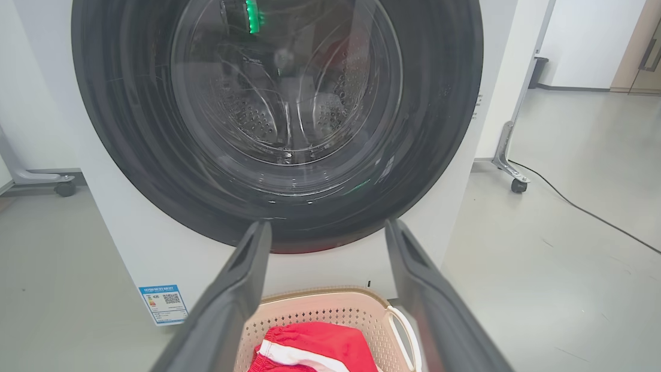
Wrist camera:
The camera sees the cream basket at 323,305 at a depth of 46 cm.
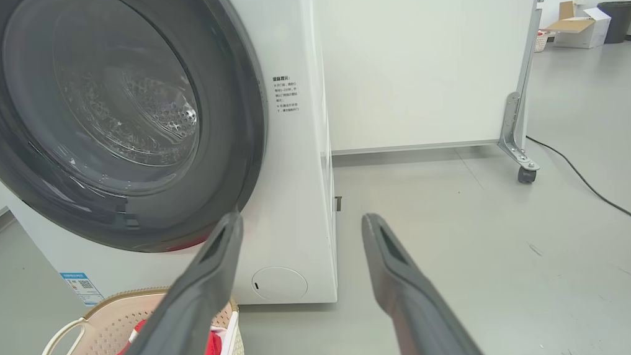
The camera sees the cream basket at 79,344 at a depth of 41 cm.
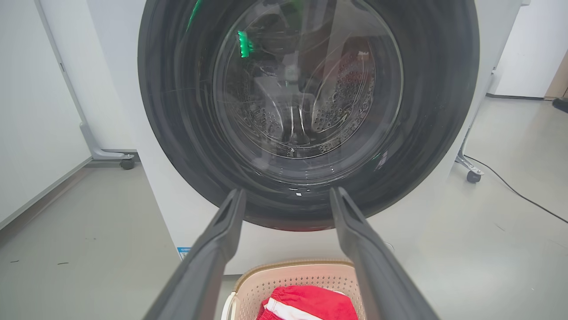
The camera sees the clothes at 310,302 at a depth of 38 cm.
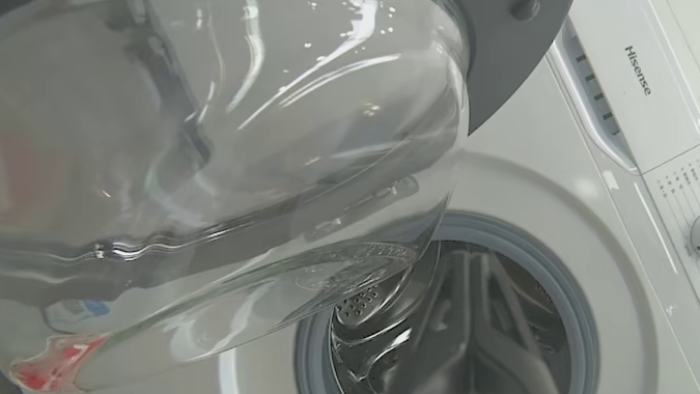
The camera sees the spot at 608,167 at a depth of 43 cm.
